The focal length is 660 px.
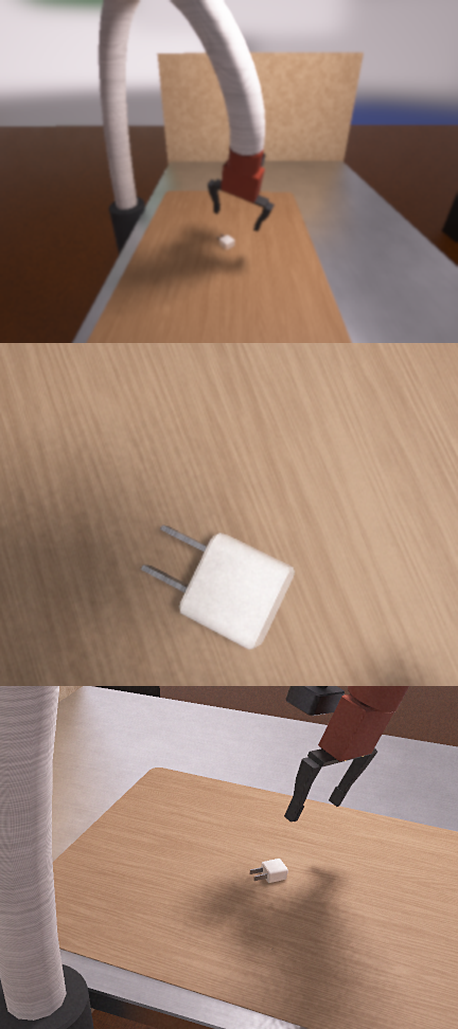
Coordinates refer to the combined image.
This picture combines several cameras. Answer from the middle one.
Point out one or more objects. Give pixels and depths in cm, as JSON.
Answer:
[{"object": "charger", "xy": [231, 589], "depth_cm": 18.1}]

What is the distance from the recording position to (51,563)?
212 millimetres

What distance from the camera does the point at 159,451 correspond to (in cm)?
20.7

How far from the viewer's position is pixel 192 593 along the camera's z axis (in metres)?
0.183

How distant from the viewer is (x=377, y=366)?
19.4cm

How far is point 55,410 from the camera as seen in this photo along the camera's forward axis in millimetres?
217

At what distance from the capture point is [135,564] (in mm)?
206

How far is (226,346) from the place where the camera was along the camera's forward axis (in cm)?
20.5
